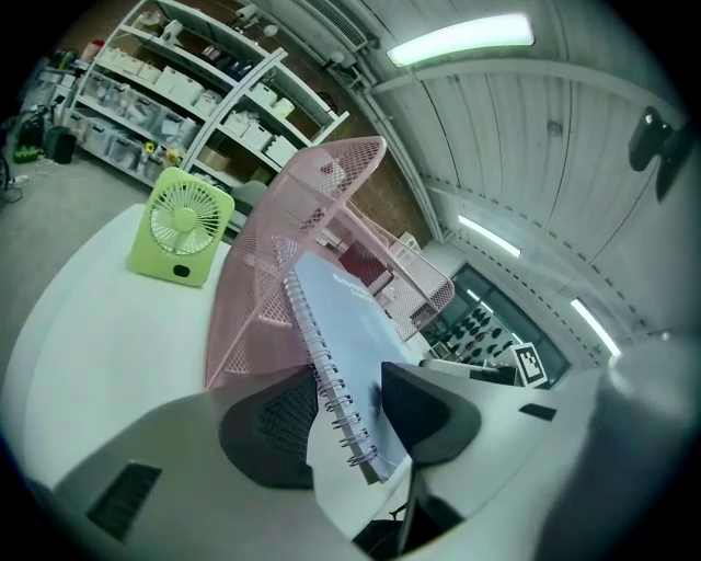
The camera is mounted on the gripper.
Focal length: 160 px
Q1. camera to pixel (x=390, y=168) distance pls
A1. About 8 ft.

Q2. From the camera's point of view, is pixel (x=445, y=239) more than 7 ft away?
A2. Yes.

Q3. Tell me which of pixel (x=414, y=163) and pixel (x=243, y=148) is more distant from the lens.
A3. Pixel (x=414, y=163).

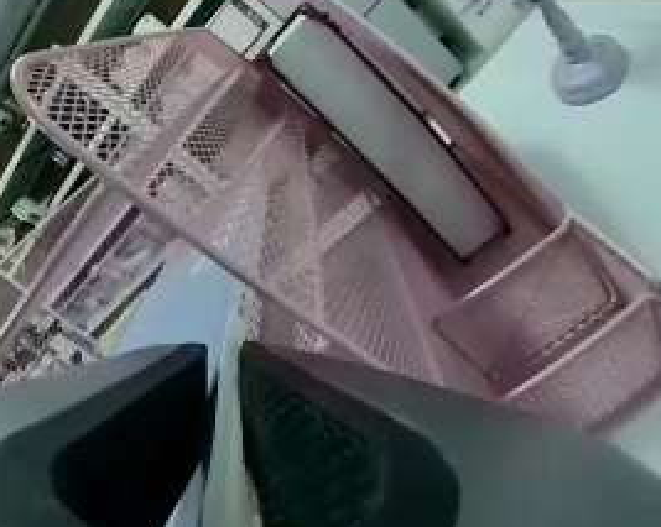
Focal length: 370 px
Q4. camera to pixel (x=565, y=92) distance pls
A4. About 1 ft.

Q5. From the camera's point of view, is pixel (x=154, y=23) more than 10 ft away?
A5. No.

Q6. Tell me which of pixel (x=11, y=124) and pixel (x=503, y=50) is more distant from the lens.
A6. Pixel (x=11, y=124).

